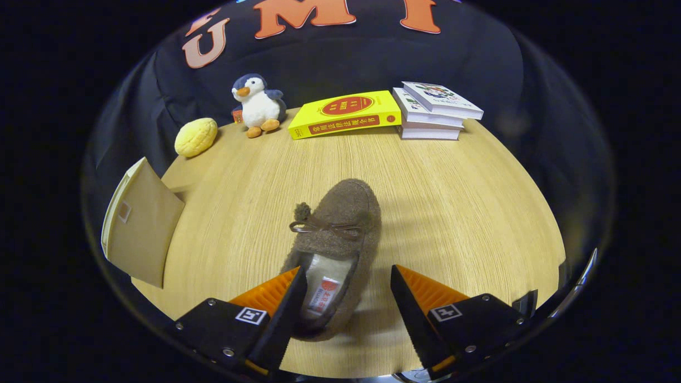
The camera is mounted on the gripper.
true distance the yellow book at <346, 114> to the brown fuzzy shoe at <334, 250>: 35.7 centimeters
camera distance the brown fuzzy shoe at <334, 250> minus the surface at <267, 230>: -11.6 centimeters
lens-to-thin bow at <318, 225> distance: 18.1 centimeters
